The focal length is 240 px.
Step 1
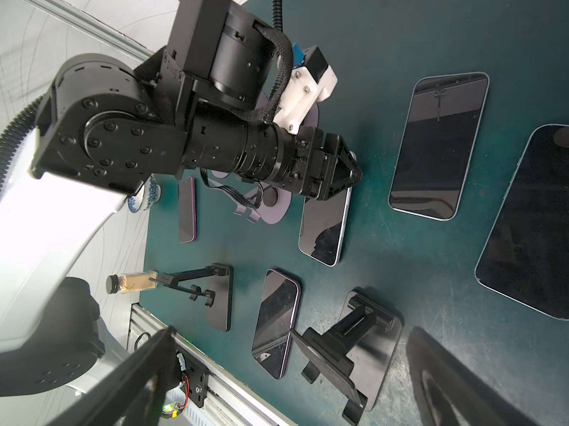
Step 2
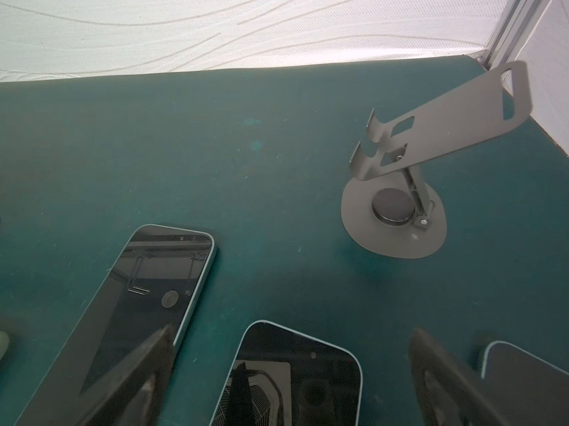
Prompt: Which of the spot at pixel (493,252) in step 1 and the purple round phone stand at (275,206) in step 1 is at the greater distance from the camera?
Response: Probably the purple round phone stand at (275,206) in step 1.

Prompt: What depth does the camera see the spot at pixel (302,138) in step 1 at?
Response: 24.3 centimeters or so.

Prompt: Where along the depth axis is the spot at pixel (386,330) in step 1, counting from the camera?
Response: It's 27.6 centimeters away.

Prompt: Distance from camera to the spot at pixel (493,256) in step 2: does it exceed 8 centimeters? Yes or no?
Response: Yes.

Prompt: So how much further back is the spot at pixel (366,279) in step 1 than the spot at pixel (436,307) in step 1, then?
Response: The spot at pixel (366,279) in step 1 is farther by 5.0 centimeters.

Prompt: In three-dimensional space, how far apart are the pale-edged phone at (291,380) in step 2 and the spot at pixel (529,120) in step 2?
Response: My estimate is 35.2 centimeters.

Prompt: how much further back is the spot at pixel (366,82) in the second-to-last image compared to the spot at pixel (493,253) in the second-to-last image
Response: That's about 10.1 centimeters.

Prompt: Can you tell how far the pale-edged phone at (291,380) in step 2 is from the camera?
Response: The depth is 14.1 centimeters.

